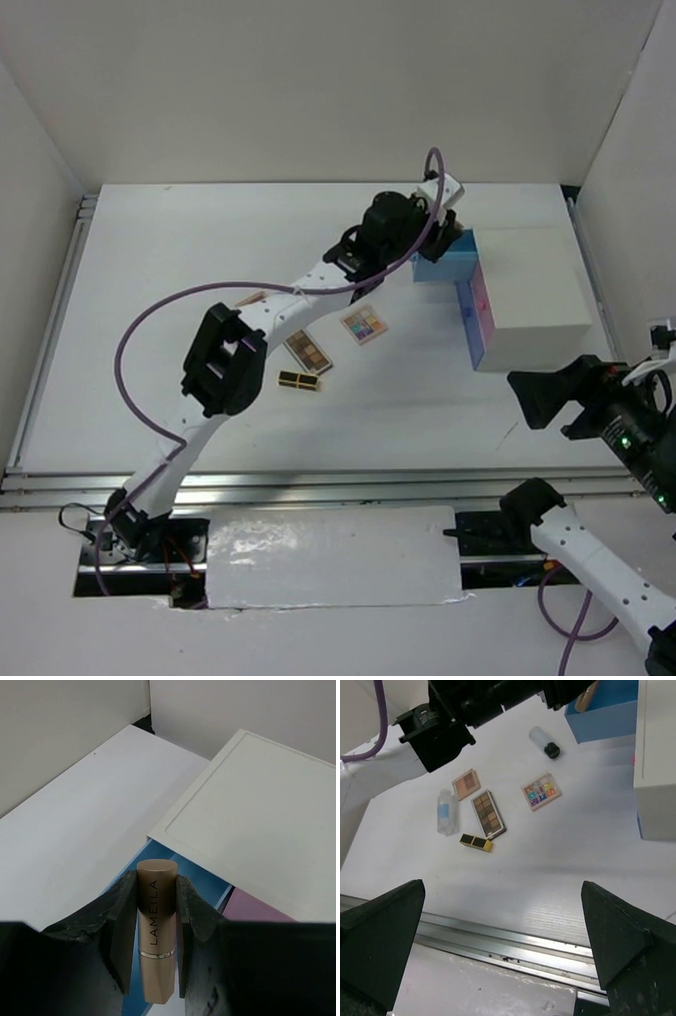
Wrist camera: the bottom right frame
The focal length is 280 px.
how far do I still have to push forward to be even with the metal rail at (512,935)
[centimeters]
In the gripper's forward direction, the gap from the tips to the metal rail at (512,935) measures 13.7 cm.
